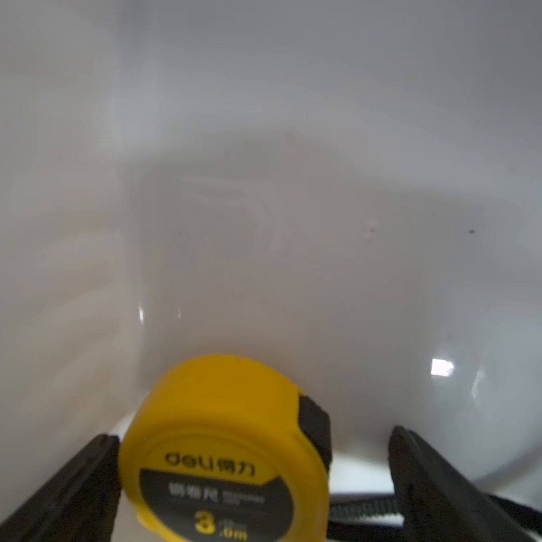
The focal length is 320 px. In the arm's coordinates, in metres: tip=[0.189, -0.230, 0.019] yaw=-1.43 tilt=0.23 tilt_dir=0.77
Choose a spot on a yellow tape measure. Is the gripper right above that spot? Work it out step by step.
Yellow tape measure: pixel (225, 424)
Where the gripper would land: (257, 449)
Gap right in the image ~ -0.005 m
Gap up in the image ~ 0.023 m
Image right, in the arm's axes = (cos(yaw), sin(yaw)) = (cos(-1.43), sin(-1.43)) = (0.140, -0.990)
Image up, in the arm's axes = (-sin(yaw), cos(yaw)) = (0.990, 0.140)
Move = gap right * image right + gap up * image up = -0.005 * (0.140, -0.990) + 0.023 * (0.990, 0.140) = (0.022, 0.008) m
Goal = tip + move = (0.189, -0.230) + (0.022, 0.008) = (0.211, -0.222) m
Length of the move = sqrt(0.022**2 + 0.008**2) = 0.023 m
Lined up (within 0.02 m)? 0.023 >= 0.02, so no
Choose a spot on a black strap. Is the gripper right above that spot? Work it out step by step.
Black strap: pixel (359, 506)
Where the gripper would land: (257, 449)
Gap right in the image ~ 0.032 m
Gap up in the image ~ -0.023 m
Image right, in the arm's axes = (cos(yaw), sin(yaw)) = (cos(-1.43), sin(-1.43)) = (0.140, -0.990)
Image up, in the arm's axes = (-sin(yaw), cos(yaw)) = (0.990, 0.140)
Move = gap right * image right + gap up * image up = 0.032 * (0.140, -0.990) + (-0.023) * (0.990, 0.140) = (-0.018, -0.035) m
Goal = tip + move = (0.189, -0.230) + (-0.018, -0.035) = (0.171, -0.265) m
Length of the move = sqrt((-0.018)**2 + (-0.035)**2) = 0.039 m
Lined up (within 0.02 m)? 0.039 >= 0.02, so no
